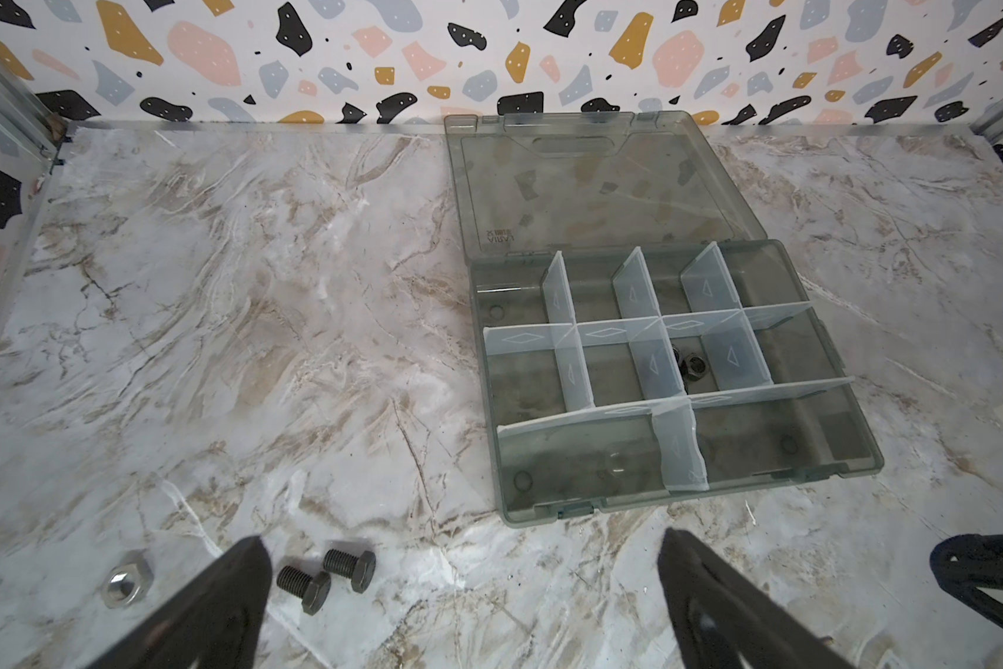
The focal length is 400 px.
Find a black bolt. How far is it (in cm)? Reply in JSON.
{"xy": [295, 582], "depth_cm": 27.3}
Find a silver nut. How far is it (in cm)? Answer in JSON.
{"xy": [127, 584], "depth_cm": 27.1}
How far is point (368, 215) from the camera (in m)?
0.404
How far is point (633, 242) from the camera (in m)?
0.420
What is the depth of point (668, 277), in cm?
40.3
